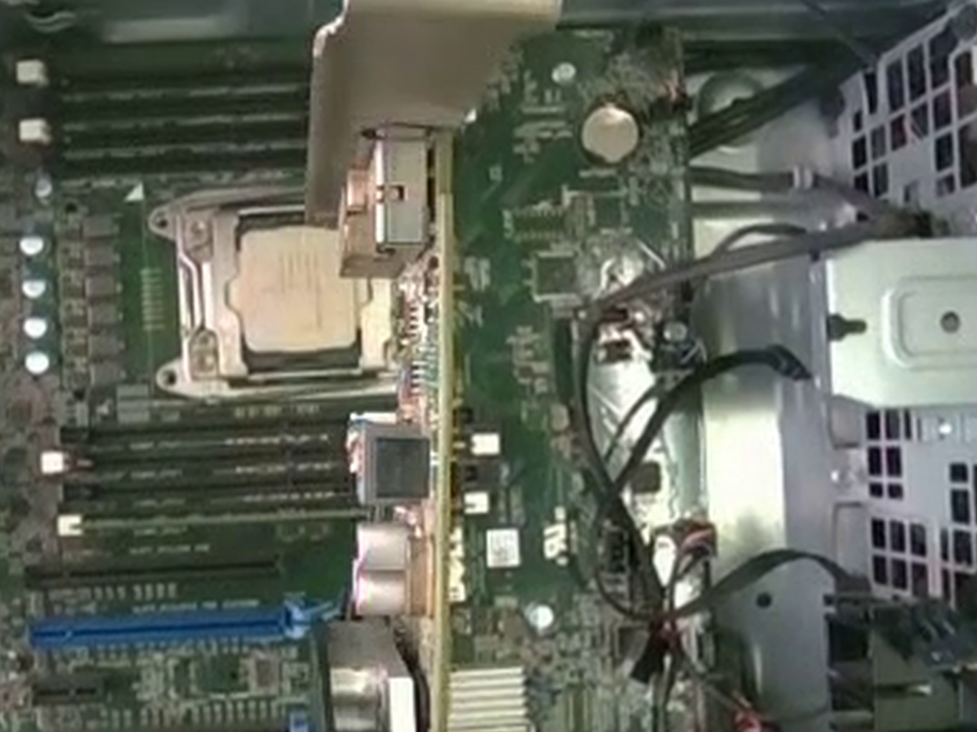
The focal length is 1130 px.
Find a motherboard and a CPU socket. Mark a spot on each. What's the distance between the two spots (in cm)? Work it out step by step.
Motherboard: pixel (115, 368), depth ≈ 39.6 cm
CPU socket: pixel (274, 320), depth ≈ 39.2 cm
Difference across the image ≈ 5.9 cm
Depth difference = 39.6 - 39.2 = 0.4 cm
Total distance = √(difference across the image² + depth difference²) = √(5.9² + 0.4²) = 5.9 cm
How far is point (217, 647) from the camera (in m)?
0.399
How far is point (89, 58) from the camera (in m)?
0.395
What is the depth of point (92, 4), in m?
0.369
